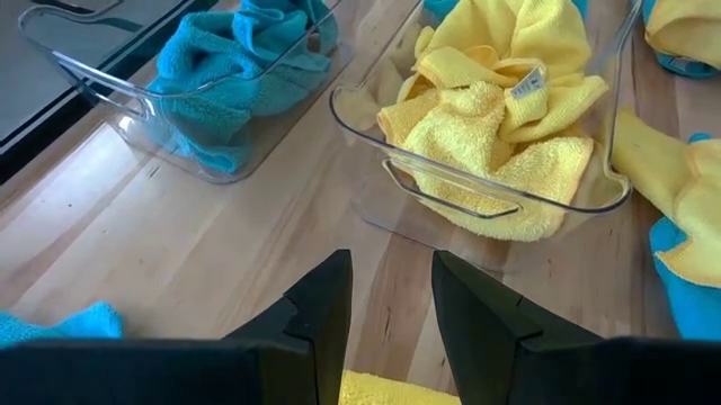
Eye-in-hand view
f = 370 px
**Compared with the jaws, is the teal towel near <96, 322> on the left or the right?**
Left

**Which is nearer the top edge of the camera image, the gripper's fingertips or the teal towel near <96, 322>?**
The gripper's fingertips

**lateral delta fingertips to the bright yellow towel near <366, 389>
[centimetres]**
Left: 0.9 centimetres

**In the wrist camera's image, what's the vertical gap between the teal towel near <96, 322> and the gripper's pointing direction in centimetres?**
Down: 8.5 centimetres

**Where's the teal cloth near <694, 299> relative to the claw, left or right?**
Right

